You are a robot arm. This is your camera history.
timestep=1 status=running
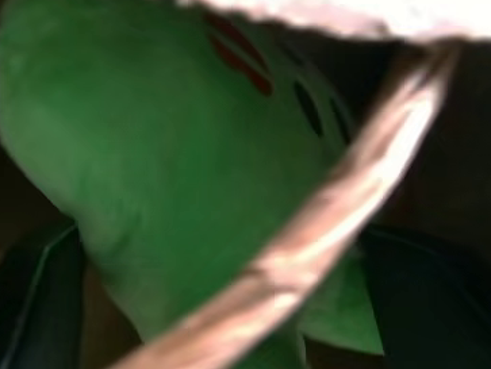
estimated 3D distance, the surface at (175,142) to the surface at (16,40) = 0.03 meters
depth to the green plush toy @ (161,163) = 0.09 meters
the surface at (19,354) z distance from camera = 0.06 meters
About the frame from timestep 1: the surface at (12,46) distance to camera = 0.08 meters
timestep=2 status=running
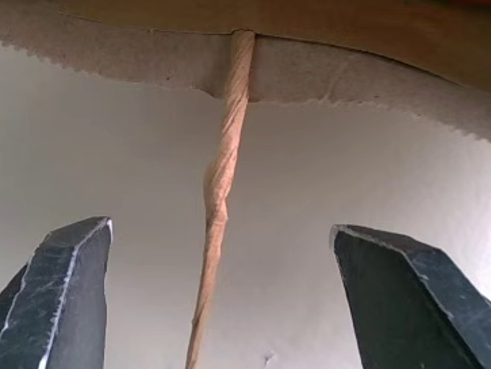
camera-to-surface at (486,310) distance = 0.07 meters
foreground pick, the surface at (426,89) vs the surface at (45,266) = the surface at (45,266)
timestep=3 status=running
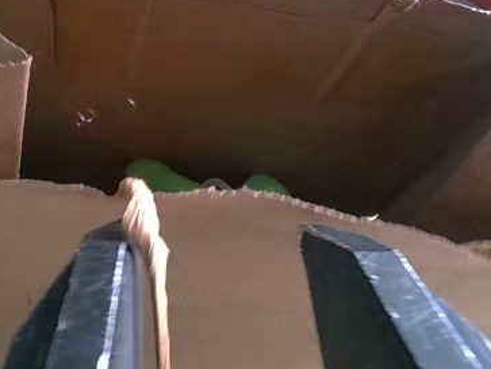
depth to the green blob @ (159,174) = 0.23 meters
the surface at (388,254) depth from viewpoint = 0.08 meters
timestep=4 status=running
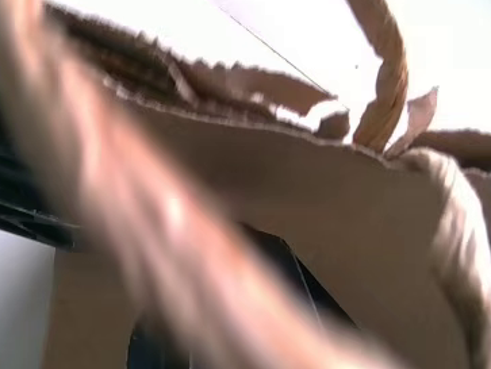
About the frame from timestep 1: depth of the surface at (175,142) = 0.09 meters
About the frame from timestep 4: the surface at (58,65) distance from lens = 0.07 meters
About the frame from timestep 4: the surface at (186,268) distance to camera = 0.06 meters
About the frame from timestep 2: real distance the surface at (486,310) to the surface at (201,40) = 0.07 meters
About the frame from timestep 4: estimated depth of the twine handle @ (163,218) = 0.06 meters
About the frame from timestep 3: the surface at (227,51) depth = 0.20 meters
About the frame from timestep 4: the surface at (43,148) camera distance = 0.07 meters
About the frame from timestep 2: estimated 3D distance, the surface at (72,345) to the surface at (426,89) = 0.08 meters
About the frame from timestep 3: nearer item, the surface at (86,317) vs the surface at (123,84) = the surface at (86,317)
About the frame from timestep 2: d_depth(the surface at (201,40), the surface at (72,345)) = 0.04 meters
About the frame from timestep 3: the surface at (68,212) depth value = 0.10 meters
